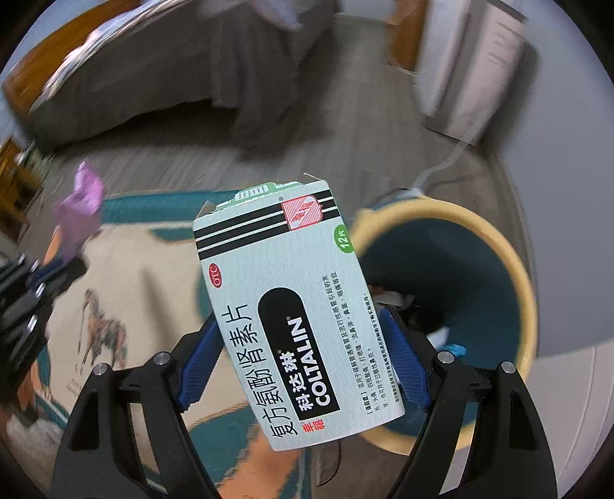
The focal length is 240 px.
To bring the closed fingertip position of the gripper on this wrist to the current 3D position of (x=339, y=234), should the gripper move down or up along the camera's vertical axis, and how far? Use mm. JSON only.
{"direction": "up", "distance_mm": 44}

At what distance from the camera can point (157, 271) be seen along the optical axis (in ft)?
0.777

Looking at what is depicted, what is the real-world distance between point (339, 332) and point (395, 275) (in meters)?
0.285

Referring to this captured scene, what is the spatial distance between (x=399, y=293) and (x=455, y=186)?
16.99 inches

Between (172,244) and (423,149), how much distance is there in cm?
74.2

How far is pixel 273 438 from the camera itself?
0.277 ft

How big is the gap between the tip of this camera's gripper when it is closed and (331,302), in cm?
3.5

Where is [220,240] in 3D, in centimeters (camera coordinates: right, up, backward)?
(-3.9, 0.5, -10.4)

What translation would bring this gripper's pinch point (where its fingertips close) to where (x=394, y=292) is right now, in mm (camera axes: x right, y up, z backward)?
(156, -36, -255)

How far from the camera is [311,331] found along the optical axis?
0.313ft

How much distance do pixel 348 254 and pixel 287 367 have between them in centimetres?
5.6

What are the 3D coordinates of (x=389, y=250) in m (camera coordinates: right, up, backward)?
(0.100, 0.001, -0.265)

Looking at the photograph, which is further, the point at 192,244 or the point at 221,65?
the point at 221,65

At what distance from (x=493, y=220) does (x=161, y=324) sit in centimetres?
80.0

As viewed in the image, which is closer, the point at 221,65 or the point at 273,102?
the point at 221,65

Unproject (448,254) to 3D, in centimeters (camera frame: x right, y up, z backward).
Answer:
(18.7, -0.5, -26.6)

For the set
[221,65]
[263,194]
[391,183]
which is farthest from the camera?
[391,183]

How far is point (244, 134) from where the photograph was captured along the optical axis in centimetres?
62.2

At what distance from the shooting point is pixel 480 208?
0.546 m

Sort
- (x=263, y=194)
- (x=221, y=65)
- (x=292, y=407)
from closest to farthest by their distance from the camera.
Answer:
1. (x=292, y=407)
2. (x=263, y=194)
3. (x=221, y=65)

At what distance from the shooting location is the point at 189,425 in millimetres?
162

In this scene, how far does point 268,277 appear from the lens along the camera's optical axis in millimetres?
101

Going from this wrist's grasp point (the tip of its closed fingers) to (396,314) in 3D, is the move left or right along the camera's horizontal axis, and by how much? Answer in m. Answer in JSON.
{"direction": "right", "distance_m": 0.041}

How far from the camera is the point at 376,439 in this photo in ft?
0.449

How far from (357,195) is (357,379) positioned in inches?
20.47

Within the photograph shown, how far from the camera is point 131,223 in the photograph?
25.7 centimetres

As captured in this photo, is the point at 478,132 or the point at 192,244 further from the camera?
the point at 478,132
